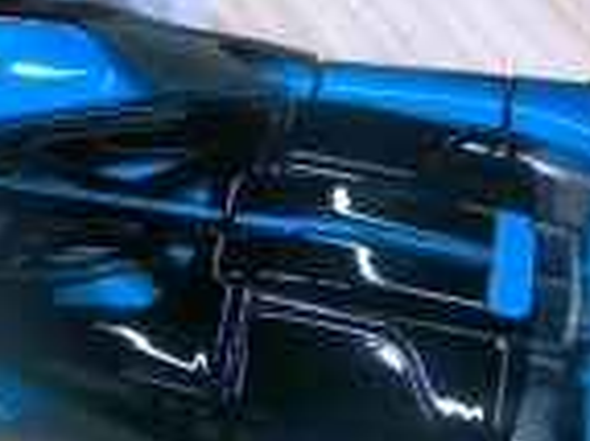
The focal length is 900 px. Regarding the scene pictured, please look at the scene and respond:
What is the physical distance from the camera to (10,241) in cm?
10.0

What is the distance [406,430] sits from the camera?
0.088 m

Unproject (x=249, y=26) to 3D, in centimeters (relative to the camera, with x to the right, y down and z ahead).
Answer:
(-0.8, -3.3, 15.0)

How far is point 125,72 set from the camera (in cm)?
11.2

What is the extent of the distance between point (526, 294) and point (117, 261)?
0.042 meters

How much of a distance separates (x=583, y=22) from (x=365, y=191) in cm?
7.4

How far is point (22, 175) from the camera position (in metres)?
0.104

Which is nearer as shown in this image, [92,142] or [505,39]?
[92,142]

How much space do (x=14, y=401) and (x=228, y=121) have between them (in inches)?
1.49

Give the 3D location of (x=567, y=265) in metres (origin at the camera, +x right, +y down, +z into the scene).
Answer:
(0.029, 0.005, 0.096)

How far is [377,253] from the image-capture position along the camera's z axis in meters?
0.091

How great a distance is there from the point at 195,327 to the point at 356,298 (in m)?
0.017

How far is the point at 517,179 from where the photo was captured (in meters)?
0.099

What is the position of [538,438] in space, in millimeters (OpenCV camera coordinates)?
(24, 21, 90)

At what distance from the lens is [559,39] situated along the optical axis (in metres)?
0.146

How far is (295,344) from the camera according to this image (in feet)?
0.293

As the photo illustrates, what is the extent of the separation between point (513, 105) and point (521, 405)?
0.041m

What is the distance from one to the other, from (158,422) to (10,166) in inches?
1.40

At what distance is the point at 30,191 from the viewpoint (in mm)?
102
